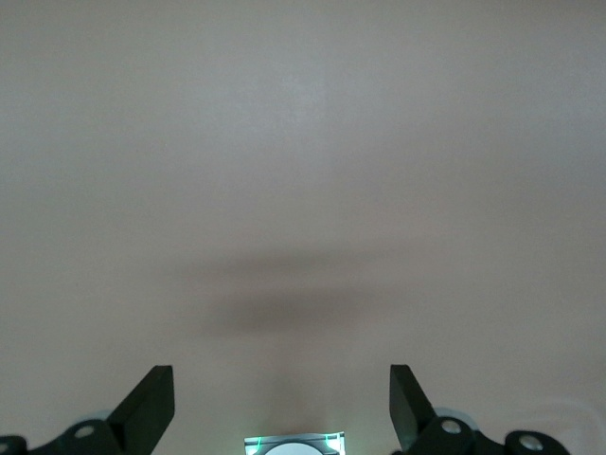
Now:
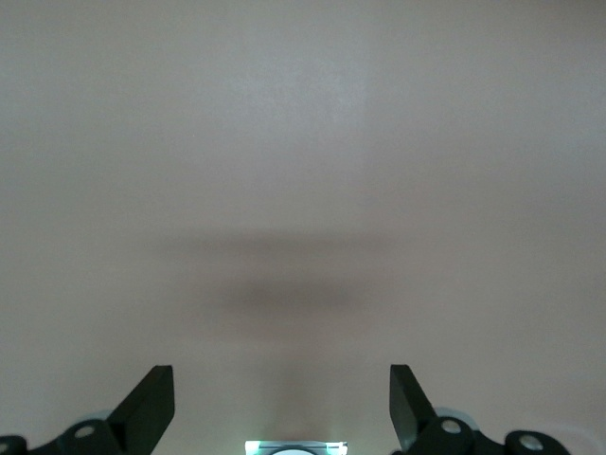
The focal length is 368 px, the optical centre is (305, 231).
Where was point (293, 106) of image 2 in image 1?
[257, 108]
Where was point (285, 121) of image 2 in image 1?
[251, 123]
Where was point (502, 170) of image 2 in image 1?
[467, 149]
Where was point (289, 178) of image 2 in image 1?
[261, 177]
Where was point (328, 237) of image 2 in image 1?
[304, 230]
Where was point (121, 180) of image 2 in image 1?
[103, 194]
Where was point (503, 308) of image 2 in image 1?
[485, 285]
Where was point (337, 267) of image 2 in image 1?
[317, 259]
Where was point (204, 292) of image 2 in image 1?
[191, 294]
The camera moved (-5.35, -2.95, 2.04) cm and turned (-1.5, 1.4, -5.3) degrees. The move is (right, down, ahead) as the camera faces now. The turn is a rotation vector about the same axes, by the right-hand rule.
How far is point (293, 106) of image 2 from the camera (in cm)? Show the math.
In image 1: (257, 108)
Lens distortion: small
Without the rotation = (257, 108) rotated by (1.5, -1.4, 5.3) degrees = (260, 92)
Parallax in x = 260 − 293 = -33 px
Pixels from centre = 260 − 305 = -45 px
Depth = (focal length × move right − pixels from centre × move ahead) ÷ parallax = (368 × (-5.35) − (-45) × 2.04) ÷ (-33) = (-1968.8 − (-91.8)) ÷ (-33) = -1877 ÷ (-33) = 56.9 cm
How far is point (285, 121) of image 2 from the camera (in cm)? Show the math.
In image 1: (251, 123)
Lens distortion: small
Without the rotation = (251, 123) rotated by (1.5, -1.4, 5.3) degrees = (252, 107)
Parallax in x = 252 − 285 = -33 px
Pixels from centre = 252 − 305 = -53 px
Depth = (focal length × move right − pixels from centre × move ahead) ÷ parallax = (368 × (-5.35) − (-53) × 2.04) ÷ (-33) = (-1968.8 − (-108.12)) ÷ (-33) = -1860.68 ÷ (-33) = 56.4 cm
